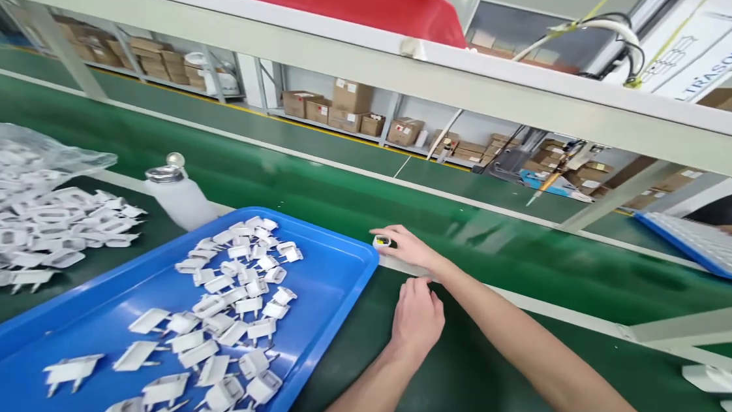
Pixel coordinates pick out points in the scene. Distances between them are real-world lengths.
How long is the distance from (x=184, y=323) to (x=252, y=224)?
9.18 inches

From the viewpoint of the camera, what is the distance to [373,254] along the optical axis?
0.431 meters

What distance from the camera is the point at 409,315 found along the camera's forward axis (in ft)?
1.028

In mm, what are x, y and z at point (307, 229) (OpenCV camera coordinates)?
(-125, 70, 483)

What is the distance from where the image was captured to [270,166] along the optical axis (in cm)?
92.2

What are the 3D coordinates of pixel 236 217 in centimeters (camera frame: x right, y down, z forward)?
(-27.4, 3.5, 48.9)

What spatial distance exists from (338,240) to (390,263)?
0.131 meters

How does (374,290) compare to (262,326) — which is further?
(374,290)

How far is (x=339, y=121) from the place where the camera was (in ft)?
10.376

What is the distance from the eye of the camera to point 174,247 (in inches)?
15.87

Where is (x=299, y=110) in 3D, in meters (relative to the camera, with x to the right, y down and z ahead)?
(-0.931, -1.820, 3.225)

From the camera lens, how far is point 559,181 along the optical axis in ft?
3.598

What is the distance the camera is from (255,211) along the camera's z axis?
503 mm

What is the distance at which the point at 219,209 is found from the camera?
494mm

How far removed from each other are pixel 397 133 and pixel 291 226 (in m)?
3.019

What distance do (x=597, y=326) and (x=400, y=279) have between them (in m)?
0.426

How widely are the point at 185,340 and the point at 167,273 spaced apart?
0.159m

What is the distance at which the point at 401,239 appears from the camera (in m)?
0.438

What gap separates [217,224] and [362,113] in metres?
3.056
